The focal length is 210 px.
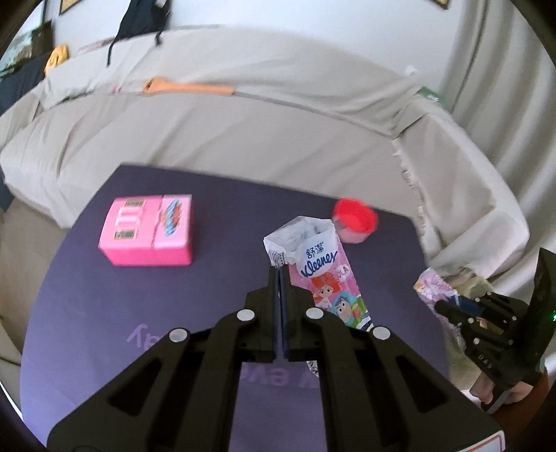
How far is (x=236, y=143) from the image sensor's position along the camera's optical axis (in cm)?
46.3

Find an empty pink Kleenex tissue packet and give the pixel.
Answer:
(319,264)

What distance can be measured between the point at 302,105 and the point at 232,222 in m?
0.631

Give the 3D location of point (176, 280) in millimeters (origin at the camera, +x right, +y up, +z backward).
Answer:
(-112, -65, -214)

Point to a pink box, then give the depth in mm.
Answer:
(147, 229), 196 mm

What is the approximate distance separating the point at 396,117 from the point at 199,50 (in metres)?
0.833

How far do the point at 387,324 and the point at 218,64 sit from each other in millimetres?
927

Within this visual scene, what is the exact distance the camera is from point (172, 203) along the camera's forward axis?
8.93 inches

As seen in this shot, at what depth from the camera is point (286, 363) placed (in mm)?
178

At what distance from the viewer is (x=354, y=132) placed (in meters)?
0.644

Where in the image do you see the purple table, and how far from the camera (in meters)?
(104,313), 0.161 meters

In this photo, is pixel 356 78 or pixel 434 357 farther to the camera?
pixel 356 78

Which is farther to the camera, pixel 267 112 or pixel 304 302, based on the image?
pixel 267 112

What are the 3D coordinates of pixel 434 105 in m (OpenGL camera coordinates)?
(0.637, 0.471, -0.588)

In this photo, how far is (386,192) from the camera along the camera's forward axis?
470 millimetres

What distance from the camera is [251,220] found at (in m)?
0.293

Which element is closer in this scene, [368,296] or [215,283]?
[215,283]

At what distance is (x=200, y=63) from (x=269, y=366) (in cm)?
94.9

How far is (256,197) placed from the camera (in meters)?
0.326

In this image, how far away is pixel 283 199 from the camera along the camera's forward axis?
0.334 m
